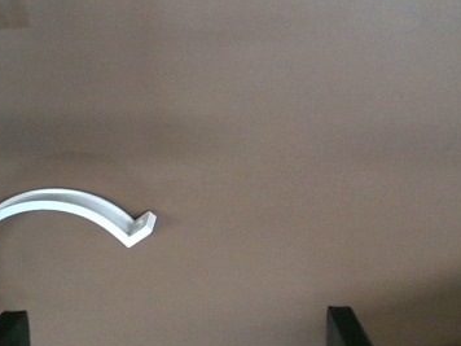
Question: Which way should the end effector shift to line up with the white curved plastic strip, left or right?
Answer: left

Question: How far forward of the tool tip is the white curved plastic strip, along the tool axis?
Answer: 22.9 centimetres

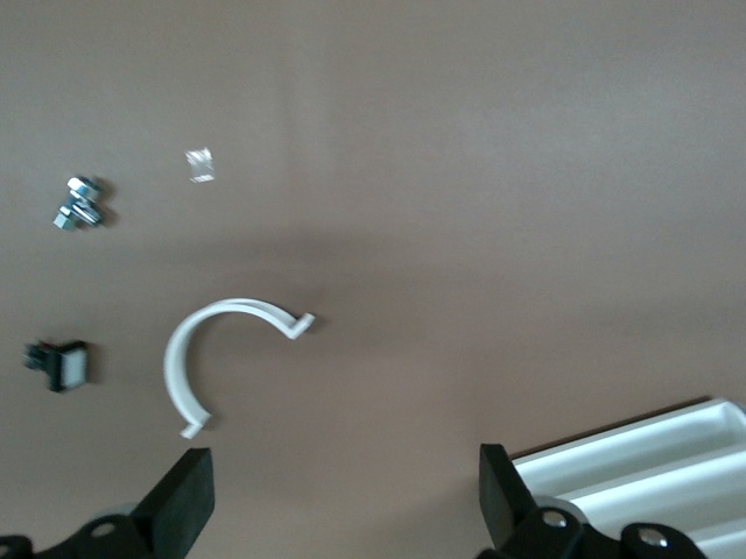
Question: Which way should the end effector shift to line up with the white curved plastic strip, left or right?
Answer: left

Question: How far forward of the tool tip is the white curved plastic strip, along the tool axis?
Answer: 30.6 centimetres

